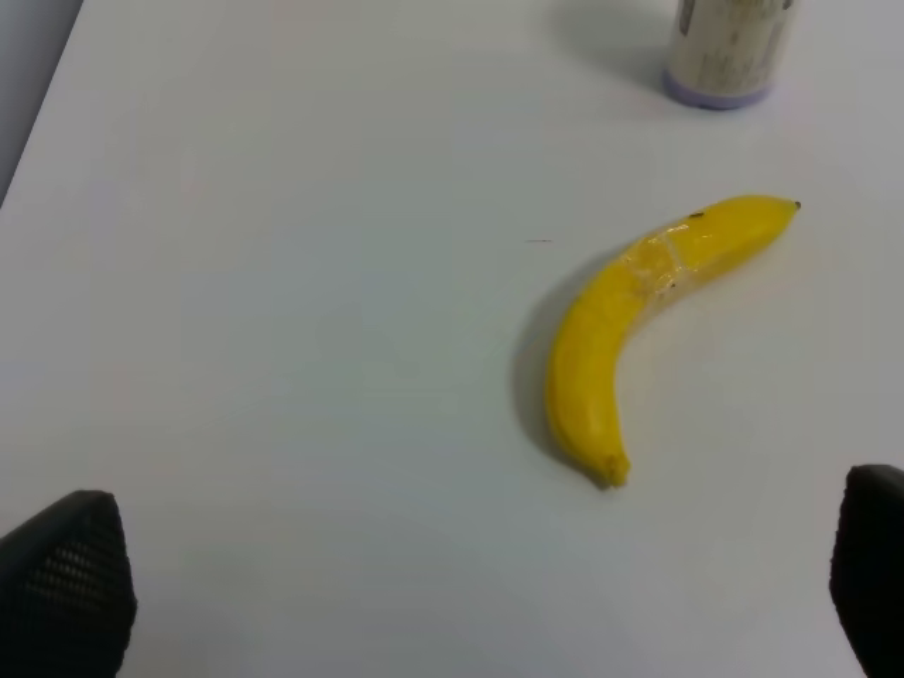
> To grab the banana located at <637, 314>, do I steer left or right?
The banana located at <637, 314>? right.
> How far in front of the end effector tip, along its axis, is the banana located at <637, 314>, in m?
0.270 m in the pointing direction.
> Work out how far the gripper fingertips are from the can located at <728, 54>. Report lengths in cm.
Approximately 40.7 cm.
